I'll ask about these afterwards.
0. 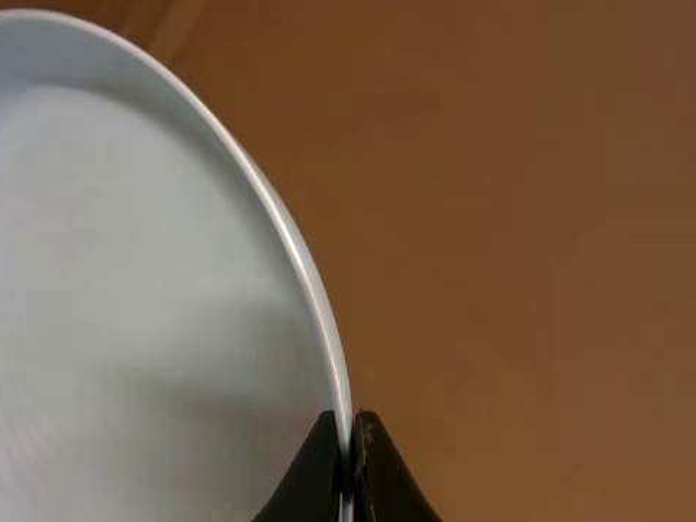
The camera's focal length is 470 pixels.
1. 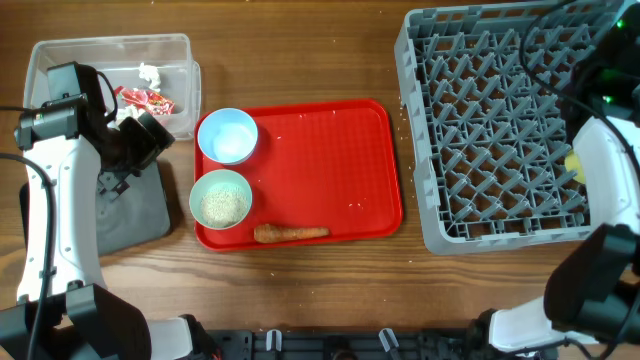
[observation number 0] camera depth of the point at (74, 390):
141mm
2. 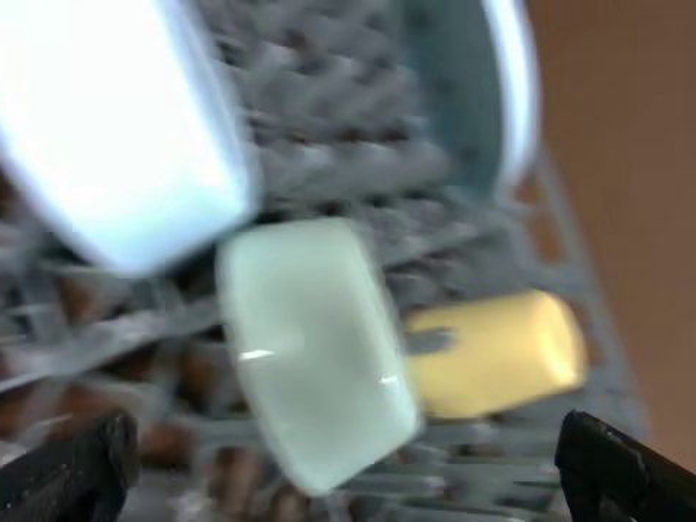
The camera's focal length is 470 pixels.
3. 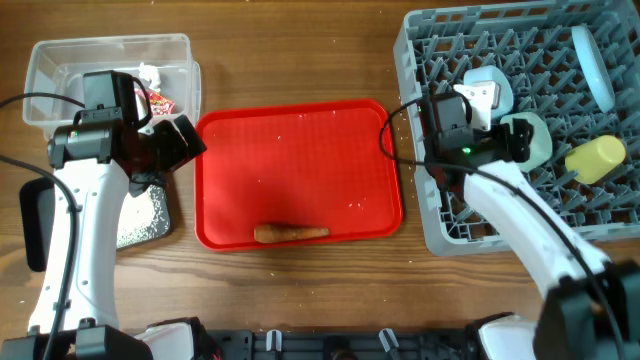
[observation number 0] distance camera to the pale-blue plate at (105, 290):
131mm
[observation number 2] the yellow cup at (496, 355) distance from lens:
281mm
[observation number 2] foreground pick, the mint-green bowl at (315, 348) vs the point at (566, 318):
The mint-green bowl at (315, 348)
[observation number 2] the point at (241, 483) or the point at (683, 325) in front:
The point at (241, 483)
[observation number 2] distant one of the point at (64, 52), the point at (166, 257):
The point at (166, 257)
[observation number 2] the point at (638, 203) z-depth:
491mm
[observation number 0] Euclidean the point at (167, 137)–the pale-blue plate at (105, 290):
48mm
